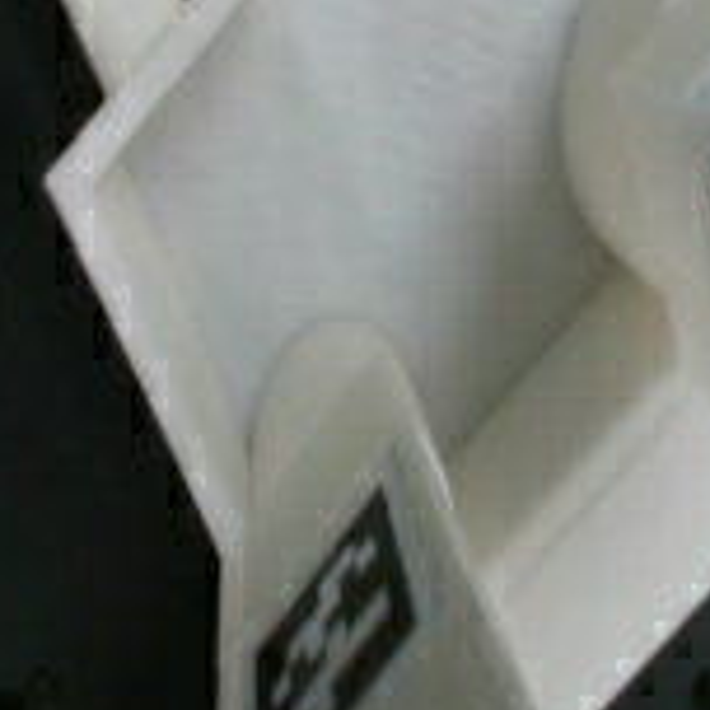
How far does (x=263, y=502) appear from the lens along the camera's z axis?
0.377 feet

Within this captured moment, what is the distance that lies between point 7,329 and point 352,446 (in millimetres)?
68

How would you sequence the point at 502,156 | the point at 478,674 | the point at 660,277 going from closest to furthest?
the point at 478,674 → the point at 660,277 → the point at 502,156

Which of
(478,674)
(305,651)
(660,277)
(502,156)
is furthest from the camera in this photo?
(502,156)

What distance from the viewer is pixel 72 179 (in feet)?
0.330

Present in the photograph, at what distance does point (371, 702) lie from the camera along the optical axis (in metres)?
0.072

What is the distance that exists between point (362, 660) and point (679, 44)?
0.065 m

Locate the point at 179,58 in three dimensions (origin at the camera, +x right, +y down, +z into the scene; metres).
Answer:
(-0.024, -0.023, 0.101)

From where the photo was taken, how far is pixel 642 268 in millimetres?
122

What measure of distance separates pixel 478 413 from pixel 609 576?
0.031 m

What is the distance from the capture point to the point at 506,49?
0.436 feet

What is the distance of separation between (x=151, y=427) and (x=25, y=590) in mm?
31

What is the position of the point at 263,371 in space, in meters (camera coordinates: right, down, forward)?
(-0.017, 0.002, 0.136)

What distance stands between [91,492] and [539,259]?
0.289 ft

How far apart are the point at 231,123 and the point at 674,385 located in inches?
3.03

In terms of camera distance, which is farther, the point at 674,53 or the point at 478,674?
the point at 674,53

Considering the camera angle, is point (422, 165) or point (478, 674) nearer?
point (478, 674)

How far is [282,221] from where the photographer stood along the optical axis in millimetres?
132

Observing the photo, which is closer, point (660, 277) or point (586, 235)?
point (660, 277)

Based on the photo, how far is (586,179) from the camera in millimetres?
131

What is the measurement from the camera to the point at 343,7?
127 mm

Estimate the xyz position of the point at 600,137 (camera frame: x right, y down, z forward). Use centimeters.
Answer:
(4.0, -2.0, 12.2)

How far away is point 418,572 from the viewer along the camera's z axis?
0.077m
